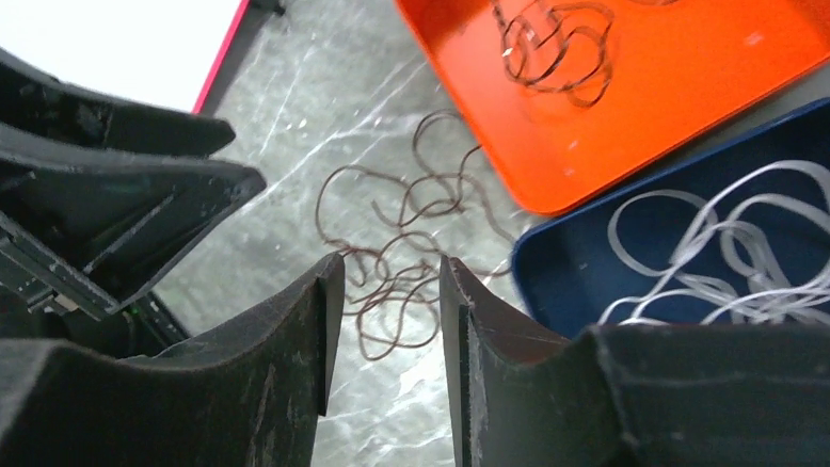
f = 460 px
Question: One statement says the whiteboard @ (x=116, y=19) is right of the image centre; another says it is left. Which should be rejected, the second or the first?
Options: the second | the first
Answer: the first

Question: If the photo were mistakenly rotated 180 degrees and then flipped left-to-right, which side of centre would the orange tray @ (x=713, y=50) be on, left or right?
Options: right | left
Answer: right

